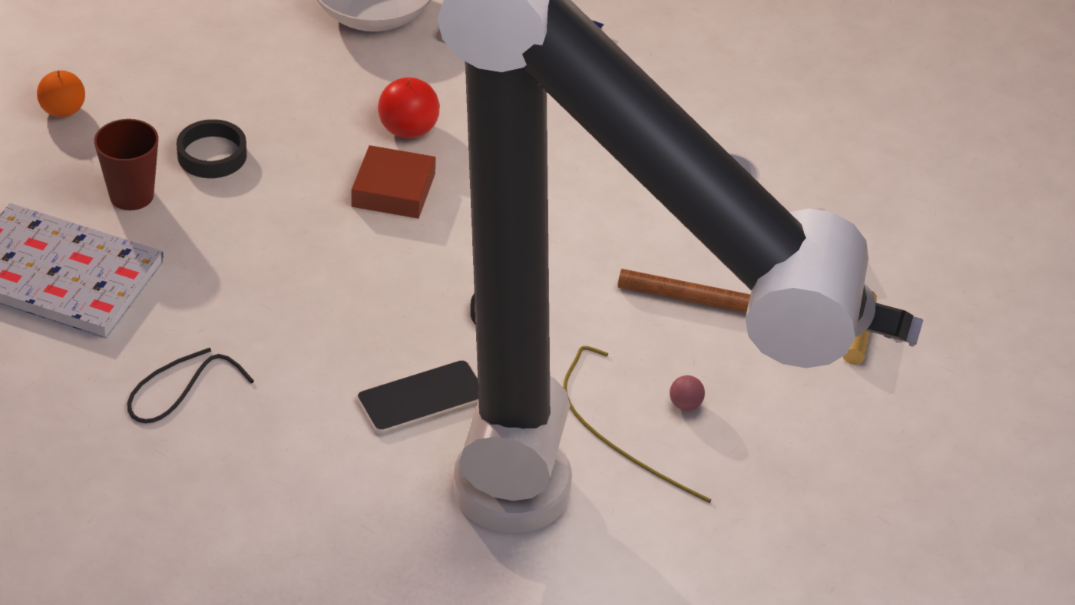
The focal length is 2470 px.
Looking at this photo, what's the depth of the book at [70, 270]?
Depth: 3.08 m.

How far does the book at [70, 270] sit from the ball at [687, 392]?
0.79 m

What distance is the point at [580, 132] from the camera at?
It's 3.34 m away.

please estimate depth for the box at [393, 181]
The depth is 3.21 m.

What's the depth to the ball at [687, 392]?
2.95 m, roughly.

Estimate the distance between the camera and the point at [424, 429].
That's 2.94 m.

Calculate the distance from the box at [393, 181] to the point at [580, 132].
It's about 0.29 m.

